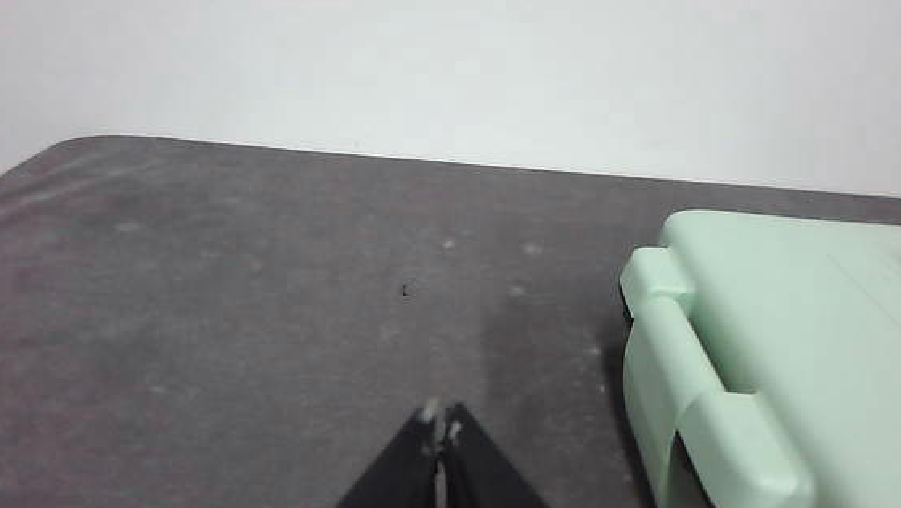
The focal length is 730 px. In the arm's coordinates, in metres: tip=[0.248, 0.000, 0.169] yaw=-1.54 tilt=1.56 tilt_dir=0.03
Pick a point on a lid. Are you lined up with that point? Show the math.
Lid: pixel (816, 317)
Spot straight below the gripper: below the picture
Error right in the picture ≈ 0.157 m
Error up in the picture ≈ 0.166 m
Picture right, in the arm's axes = (cos(yaw), sin(yaw)) = (cos(-1.54), sin(-1.54)) = (0.031, -1.000)
Picture up, in the arm's axes = (-sin(yaw), cos(yaw)) = (1.000, 0.031)
Move = error right × picture right + error up × picture up = 0.157 × (0.031, -1.000) + 0.166 × (1.000, 0.031) = (0.171, -0.152) m
Target = tip + move = (0.248, 0.000) + (0.171, -0.152) = (0.419, -0.152) m
Distance to move = √(0.171² + (-0.152)²) = 0.229 m
Lined up (within 0.02 m)? 0.229 ≥ 0.02, so no
